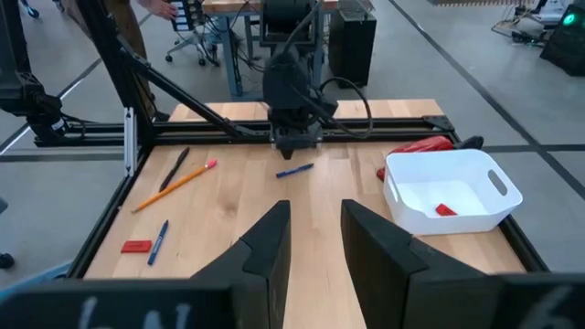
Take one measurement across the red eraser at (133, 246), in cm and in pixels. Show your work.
True span ≈ 4.9 cm
Opposite edges: (122, 246), (150, 246)
Apparent span = 150 − 122 = 28 px
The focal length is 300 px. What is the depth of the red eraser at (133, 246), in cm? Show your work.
Depth = focal length × true span / apparent span = 300 × 4.9 / 28 = 52.5 cm
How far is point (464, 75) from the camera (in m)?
2.83
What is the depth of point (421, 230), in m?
0.51
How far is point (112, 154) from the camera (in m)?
2.00
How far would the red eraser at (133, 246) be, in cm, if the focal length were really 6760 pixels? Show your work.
Depth = focal length × true span / apparent span = 6760 × 4.9 / 28 = 1183.0 cm
